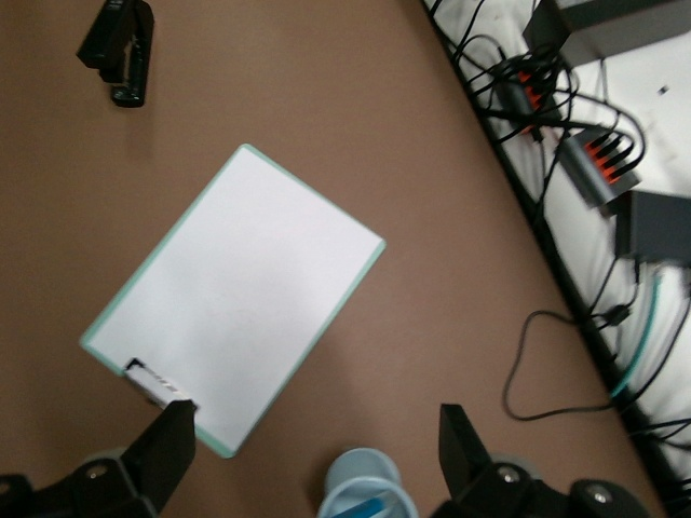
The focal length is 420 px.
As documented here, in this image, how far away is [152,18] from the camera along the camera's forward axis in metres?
0.549

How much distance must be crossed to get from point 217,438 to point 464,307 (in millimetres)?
323

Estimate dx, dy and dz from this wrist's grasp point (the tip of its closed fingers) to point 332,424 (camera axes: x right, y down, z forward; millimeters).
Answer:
(-8, 127, 311)

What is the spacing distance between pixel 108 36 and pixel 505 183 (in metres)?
0.497

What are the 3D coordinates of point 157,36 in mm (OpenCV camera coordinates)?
(-254, -300, 551)

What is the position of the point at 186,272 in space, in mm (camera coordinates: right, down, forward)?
(-193, 14, 497)

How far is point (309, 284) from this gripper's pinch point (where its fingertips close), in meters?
0.339

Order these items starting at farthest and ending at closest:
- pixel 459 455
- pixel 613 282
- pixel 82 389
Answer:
pixel 613 282 > pixel 82 389 > pixel 459 455

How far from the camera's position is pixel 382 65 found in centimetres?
55.3

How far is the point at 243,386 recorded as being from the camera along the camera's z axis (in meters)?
0.476

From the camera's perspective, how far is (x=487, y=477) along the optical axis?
0.103 meters

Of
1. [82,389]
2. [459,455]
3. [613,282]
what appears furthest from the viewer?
[613,282]

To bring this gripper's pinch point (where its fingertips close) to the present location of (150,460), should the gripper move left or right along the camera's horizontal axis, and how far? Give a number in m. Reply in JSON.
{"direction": "left", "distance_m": 0.045}

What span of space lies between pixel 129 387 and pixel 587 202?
1.989ft

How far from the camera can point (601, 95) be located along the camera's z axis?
56.3 cm

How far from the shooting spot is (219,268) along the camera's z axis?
49.9 centimetres

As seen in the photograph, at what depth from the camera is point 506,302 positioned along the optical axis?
50.5 centimetres

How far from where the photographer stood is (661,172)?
0.549m

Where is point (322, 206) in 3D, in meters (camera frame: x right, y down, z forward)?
(-0.032, -0.067, 0.516)

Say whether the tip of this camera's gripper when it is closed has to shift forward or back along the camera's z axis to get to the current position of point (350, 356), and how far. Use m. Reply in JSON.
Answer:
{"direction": "forward", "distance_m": 0.324}

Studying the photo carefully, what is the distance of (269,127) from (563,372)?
18.48 inches

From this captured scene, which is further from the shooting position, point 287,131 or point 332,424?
point 287,131

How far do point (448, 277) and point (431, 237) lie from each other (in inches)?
2.10

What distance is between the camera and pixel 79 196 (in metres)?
0.511

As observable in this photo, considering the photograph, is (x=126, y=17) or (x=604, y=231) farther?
(x=604, y=231)

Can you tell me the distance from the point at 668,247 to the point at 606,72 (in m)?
0.255

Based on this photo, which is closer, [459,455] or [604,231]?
[459,455]
